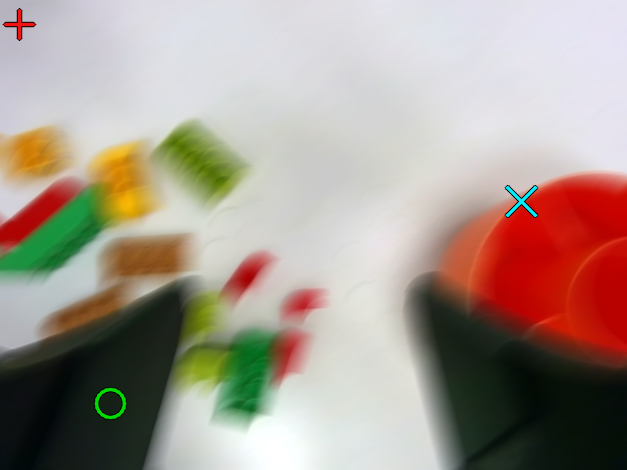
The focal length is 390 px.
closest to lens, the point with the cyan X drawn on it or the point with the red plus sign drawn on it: The point with the cyan X drawn on it.
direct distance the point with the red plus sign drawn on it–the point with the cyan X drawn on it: 0.437 metres.
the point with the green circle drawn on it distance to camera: 0.091 metres.
